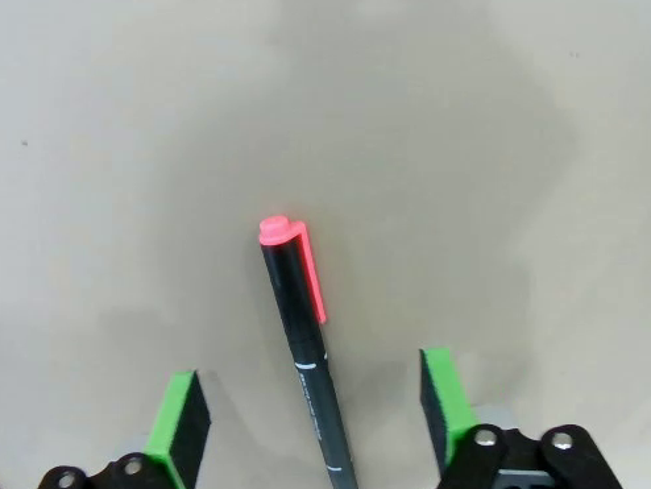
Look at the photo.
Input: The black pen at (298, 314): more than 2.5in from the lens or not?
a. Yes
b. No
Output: a
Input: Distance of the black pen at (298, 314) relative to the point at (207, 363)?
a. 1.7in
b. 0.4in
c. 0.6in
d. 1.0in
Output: a
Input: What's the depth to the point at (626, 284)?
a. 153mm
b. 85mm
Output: a
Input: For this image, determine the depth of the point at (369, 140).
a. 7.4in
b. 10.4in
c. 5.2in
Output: c
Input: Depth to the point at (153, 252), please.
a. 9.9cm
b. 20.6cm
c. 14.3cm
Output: c
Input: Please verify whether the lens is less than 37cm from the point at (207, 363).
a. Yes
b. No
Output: a
